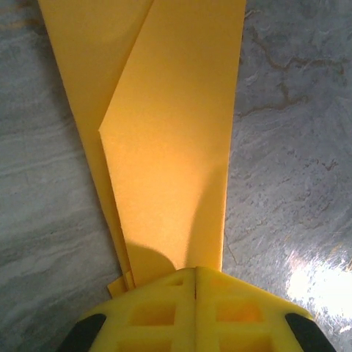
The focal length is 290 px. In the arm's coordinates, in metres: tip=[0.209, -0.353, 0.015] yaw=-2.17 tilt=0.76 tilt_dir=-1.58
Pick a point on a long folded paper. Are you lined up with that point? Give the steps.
Long folded paper: at (172, 147)
Going straight down, the gripper lands at: (187, 281)
Gap right in the picture ≈ -0.009 m
Gap up in the picture ≈ 0.043 m
Picture right, in the arm's axes = (cos(yaw), sin(yaw)) = (cos(-2.17), sin(-2.17)) = (-0.564, -0.826)
Picture up, in the arm's axes = (-sin(yaw), cos(yaw)) = (0.826, -0.564)
Move = gap right × picture right + gap up × picture up = -0.009 × (-0.564, -0.826) + 0.043 × (0.826, -0.564) = (0.041, -0.017) m
Target = tip + move = (0.209, -0.353) + (0.041, -0.017) = (0.250, -0.370) m
Distance to move = √(0.041² + (-0.017)²) = 0.044 m
Lined up (within 0.02 m)? 0.044 ≥ 0.02, so no
